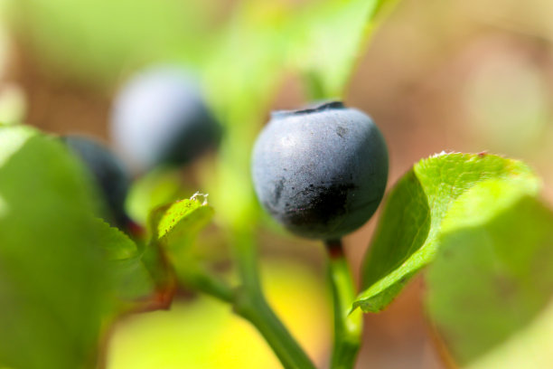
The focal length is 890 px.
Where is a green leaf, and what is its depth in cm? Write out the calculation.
Location: (426, 217)
Opposite edges: (353, 304), (494, 156)
Span in the image = √((494 − 353)² + (304 − 156)²) = 204 px
Physical span ≈ 1.1 cm
Distance = focal length × physical span ÷ span in the image = 890 × 1.1 ÷ 204 = 4.8 cm
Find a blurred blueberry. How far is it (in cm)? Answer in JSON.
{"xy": [162, 118], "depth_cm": 7.5}
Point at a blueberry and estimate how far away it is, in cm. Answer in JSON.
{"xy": [321, 170], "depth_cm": 4.7}
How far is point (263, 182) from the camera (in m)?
0.049
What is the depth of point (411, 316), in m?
0.104
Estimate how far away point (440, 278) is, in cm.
5.4
